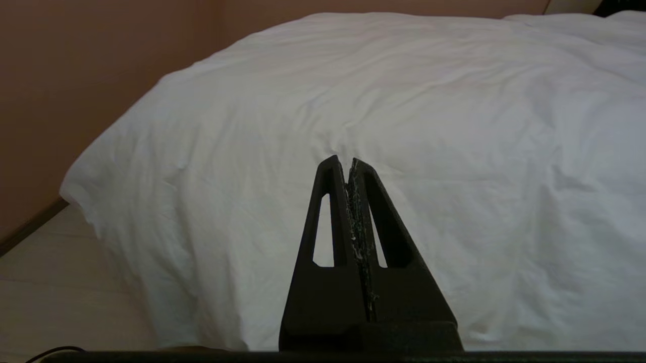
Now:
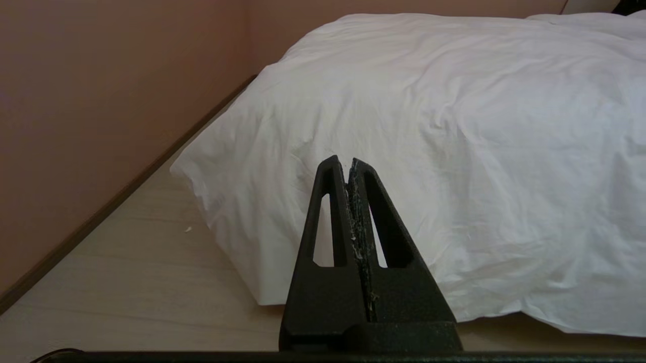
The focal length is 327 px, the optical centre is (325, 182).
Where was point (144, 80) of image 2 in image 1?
[81, 85]
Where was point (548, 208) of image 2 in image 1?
[460, 252]
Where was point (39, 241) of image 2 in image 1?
out of view
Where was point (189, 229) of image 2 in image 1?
hidden
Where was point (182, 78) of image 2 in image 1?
[134, 81]
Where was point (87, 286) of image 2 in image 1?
out of view
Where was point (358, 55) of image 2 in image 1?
[274, 62]
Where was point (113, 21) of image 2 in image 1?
[35, 20]
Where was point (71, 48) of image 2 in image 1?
out of view
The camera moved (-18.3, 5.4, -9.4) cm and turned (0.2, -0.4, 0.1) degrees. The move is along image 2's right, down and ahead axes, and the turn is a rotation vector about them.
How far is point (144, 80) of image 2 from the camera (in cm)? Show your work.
Same point in image 1: (81, 85)
Lens distortion: small
Without the rotation = (81, 85) rotated by (-0.2, 0.4, -0.1) degrees = (85, 87)
Parallax in x = 85 - 144 = -59 px
Pixels from centre = 85 - 325 = -240 px
Depth = (focal length * move right - pixels from centre * move ahead) / parallax = (327 * (-18.3) - (-240) * (-9.4)) / (-59) = (-5984.1 - 2256) / (-59) = -8240.1 / (-59) = 139.7 cm
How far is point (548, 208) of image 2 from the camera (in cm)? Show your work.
Same point in image 1: (460, 252)
Lens distortion: small
Without the rotation = (460, 252) rotated by (-0.2, 0.4, -0.1) degrees = (463, 253)
Parallax in x = 463 - 548 = -85 px
Pixels from centre = 463 - 325 = 138 px
Depth = (focal length * move right - pixels from centre * move ahead) / parallax = (327 * (-18.3) - 138 * (-9.4)) / (-85) = (-5984.1 - (-1297.2)) / (-85) = -4686.9 / (-85) = 55.1 cm
